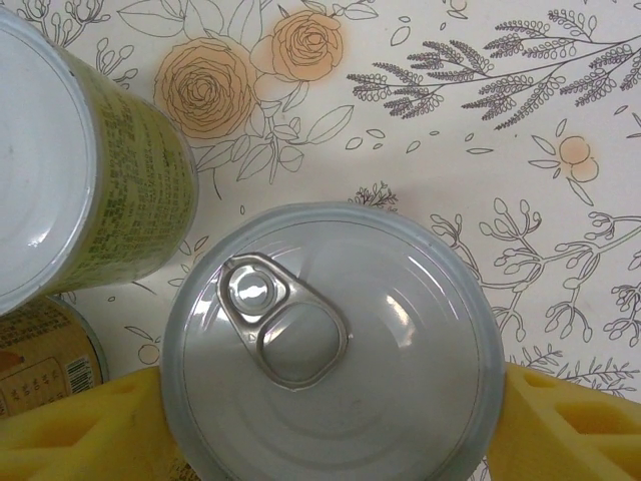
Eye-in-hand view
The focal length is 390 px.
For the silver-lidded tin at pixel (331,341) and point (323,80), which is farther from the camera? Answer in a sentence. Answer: Point (323,80) is the more distant one.
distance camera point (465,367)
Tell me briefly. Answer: 8.5 centimeters, roughly.
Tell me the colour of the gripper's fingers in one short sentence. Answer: The gripper's fingers are yellow.
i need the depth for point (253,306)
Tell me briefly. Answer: Estimated at 8.6 centimeters.
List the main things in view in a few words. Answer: Cans, yellow gripper fingers, floral-patterned surface
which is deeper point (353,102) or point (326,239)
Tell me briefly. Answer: Point (353,102).
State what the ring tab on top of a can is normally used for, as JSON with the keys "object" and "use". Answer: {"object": "ring tab", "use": "pulling the lid open"}
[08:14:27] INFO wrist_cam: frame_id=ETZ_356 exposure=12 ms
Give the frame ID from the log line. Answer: ETZ_356
